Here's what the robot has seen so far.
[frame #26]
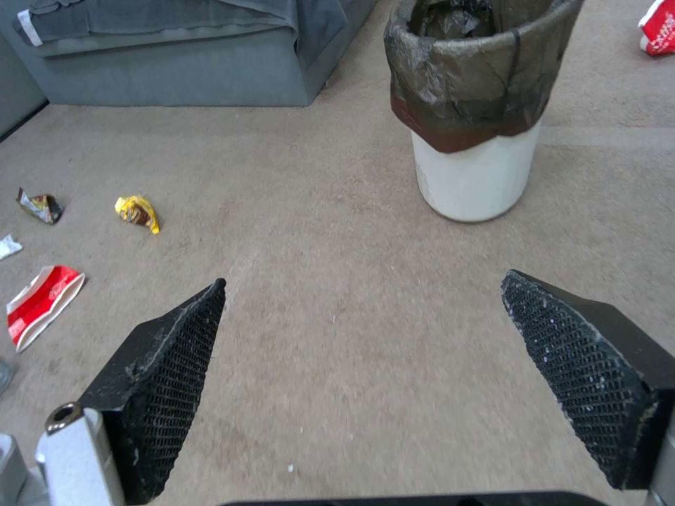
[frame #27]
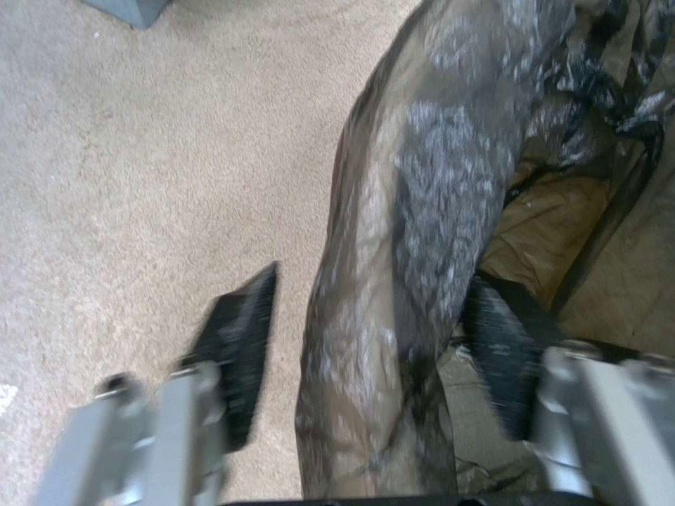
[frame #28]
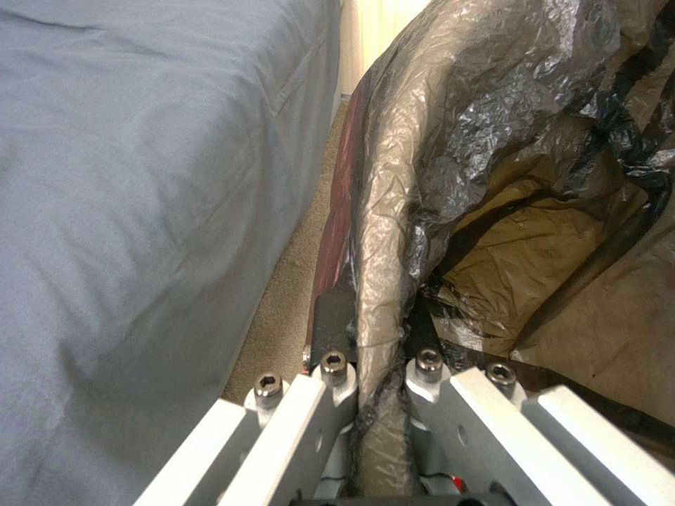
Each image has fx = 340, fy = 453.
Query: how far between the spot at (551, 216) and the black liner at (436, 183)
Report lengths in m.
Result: Close to 0.125 m.
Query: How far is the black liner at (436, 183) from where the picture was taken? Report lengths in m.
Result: Its depth is about 0.125 m.
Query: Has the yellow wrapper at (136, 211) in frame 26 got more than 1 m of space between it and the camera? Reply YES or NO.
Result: NO
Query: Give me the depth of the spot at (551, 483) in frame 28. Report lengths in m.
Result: Its depth is about 0.063 m.
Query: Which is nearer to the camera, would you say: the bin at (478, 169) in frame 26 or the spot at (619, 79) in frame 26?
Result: The bin at (478, 169) in frame 26 is in front.
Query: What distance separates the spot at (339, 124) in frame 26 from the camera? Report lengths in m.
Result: About 0.820 m from the camera.
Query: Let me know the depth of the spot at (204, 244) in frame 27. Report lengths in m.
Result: The depth is 0.374 m.
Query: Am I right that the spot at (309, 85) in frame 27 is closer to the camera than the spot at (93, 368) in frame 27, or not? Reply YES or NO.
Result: NO
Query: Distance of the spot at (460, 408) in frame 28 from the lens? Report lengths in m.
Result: 0.083 m, roughly.
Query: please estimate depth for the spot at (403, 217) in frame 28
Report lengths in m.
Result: Maybe 0.112 m.
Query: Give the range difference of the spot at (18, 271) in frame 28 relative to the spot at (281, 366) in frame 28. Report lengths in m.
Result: Roughly -0.249 m.
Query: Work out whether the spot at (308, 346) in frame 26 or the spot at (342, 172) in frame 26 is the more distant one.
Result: The more distant is the spot at (342, 172) in frame 26.
